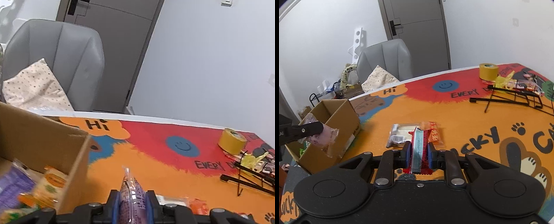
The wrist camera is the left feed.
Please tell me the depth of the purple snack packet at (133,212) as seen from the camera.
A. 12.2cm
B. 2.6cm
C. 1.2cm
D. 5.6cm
A. 12.2cm
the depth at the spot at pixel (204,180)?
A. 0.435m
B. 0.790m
A. 0.435m
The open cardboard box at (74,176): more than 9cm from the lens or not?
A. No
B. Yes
B. Yes
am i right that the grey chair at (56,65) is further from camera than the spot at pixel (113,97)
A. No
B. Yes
A. No
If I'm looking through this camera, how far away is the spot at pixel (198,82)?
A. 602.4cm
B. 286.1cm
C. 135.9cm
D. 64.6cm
C. 135.9cm
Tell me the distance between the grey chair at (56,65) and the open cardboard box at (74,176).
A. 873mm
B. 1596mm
A. 873mm
